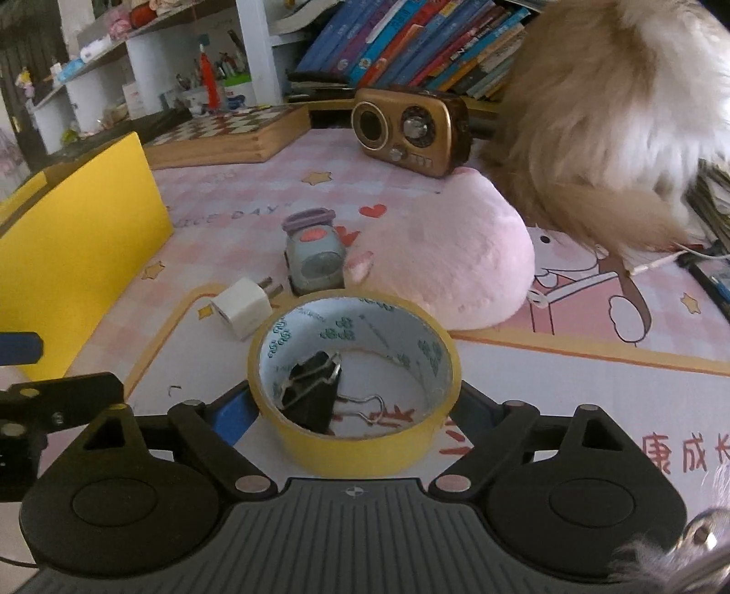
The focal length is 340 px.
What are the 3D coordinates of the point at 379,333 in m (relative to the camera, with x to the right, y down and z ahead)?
(0.014, 0.014, 0.169)

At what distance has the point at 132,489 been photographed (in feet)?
0.155

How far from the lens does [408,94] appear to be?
292 millimetres

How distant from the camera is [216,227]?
310 millimetres

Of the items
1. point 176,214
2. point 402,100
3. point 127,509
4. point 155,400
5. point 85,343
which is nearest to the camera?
point 127,509

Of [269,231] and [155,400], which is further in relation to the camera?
[269,231]

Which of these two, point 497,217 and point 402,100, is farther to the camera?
point 402,100

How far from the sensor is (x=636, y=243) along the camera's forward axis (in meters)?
0.229

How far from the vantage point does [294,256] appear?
0.687 feet

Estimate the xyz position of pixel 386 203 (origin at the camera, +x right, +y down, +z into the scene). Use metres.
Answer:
(0.032, -0.093, 0.306)

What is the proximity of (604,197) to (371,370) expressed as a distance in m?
0.264

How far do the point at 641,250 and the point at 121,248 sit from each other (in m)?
0.472

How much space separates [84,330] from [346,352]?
0.221 m

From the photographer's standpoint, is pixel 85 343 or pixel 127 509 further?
pixel 85 343

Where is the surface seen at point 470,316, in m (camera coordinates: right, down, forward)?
(0.060, 0.006, 0.167)

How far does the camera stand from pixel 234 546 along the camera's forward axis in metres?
0.039

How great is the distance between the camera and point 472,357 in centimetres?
18.4

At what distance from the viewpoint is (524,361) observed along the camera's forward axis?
17.7 cm

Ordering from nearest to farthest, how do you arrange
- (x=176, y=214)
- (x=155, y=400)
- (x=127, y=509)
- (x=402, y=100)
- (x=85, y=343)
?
(x=127, y=509) → (x=155, y=400) → (x=85, y=343) → (x=402, y=100) → (x=176, y=214)

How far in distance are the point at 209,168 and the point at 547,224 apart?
43.3 centimetres

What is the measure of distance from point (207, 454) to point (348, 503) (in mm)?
33

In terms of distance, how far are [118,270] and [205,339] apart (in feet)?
0.421

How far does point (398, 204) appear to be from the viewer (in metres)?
0.304
